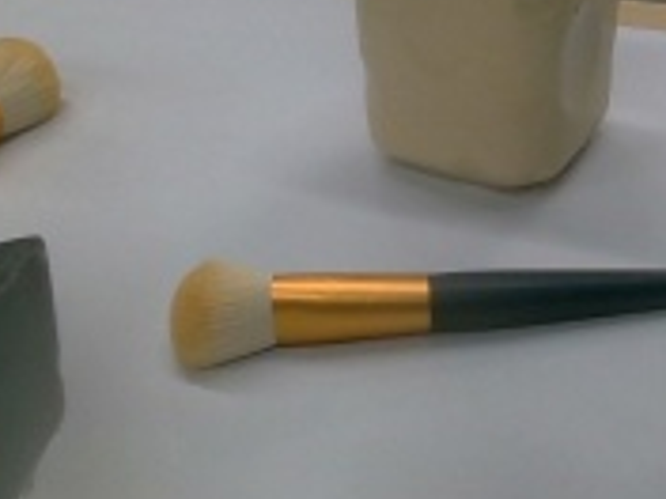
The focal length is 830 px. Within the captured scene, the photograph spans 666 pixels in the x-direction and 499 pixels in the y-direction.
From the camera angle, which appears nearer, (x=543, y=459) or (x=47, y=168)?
(x=543, y=459)

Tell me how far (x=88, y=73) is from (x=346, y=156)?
178mm

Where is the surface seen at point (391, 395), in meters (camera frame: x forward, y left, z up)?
(0.229, -0.017, -0.040)

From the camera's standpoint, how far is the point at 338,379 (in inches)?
9.27

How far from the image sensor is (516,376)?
0.748 ft

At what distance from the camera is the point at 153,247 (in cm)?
29.9

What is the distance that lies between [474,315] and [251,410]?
0.069 metres

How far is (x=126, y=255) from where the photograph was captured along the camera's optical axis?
0.297 m

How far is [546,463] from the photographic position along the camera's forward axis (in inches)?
8.01

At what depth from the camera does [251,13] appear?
496mm

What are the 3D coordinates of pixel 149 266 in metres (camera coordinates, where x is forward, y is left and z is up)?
(0.291, 0.063, -0.006)

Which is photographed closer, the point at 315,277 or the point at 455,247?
the point at 315,277

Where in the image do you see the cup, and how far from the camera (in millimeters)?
[490,1], 259 millimeters

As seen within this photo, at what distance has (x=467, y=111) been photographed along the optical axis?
0.289 meters

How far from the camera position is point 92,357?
25.5 centimetres

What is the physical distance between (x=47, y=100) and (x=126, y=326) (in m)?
0.168

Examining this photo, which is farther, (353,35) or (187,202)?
(353,35)

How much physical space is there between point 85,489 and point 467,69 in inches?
6.92
